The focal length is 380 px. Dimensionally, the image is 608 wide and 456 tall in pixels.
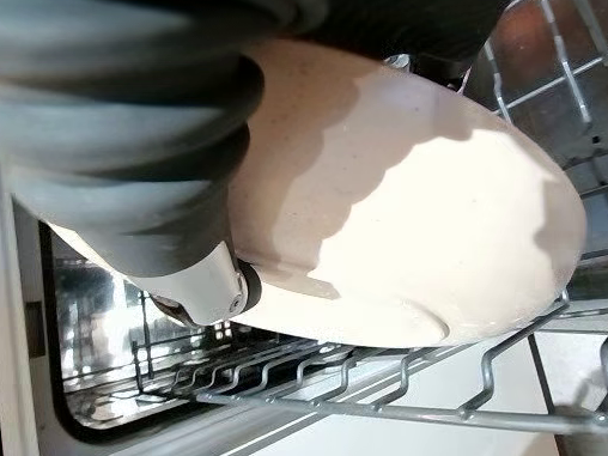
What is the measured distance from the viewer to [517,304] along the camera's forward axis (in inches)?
4.75

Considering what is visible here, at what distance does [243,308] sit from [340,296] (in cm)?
3.2

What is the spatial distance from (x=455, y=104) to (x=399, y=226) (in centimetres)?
3.3

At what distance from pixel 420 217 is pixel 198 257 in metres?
0.058

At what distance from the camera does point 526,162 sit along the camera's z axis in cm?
9.3

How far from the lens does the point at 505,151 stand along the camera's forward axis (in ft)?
0.299

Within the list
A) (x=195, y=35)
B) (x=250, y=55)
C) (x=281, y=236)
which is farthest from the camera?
(x=281, y=236)

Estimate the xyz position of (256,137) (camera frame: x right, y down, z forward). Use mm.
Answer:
(-11, -20, 89)

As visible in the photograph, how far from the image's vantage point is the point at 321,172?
9.5cm

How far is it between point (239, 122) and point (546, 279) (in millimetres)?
106

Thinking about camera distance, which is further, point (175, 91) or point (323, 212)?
point (323, 212)

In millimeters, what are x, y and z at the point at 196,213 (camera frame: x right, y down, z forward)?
(-19, -2, 68)

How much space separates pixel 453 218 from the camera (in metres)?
0.100

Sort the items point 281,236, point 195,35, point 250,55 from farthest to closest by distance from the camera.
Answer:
point 281,236 → point 250,55 → point 195,35

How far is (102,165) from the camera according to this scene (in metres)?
0.054

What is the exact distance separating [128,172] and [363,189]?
0.187 ft

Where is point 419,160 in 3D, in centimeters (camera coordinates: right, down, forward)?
(2.7, -1.6, 9.1)

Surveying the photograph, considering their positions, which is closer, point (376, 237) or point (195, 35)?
point (195, 35)

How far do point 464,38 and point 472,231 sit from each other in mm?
45

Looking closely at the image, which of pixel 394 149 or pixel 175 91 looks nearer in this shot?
pixel 175 91

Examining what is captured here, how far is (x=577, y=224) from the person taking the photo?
11.1 centimetres

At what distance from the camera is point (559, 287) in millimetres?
123

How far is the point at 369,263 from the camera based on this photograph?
0.111 metres
